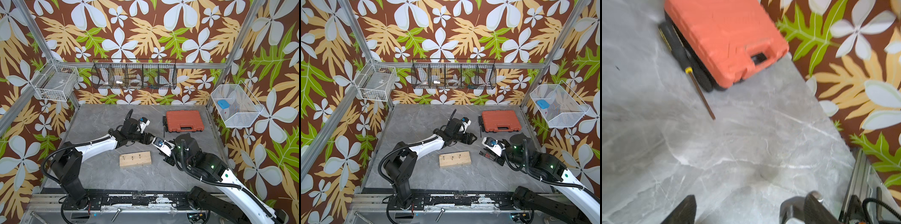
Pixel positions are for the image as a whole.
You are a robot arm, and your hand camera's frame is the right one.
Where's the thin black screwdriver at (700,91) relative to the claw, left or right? Left
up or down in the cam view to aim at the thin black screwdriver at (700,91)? Up
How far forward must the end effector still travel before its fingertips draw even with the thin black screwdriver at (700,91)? ~210 millimeters
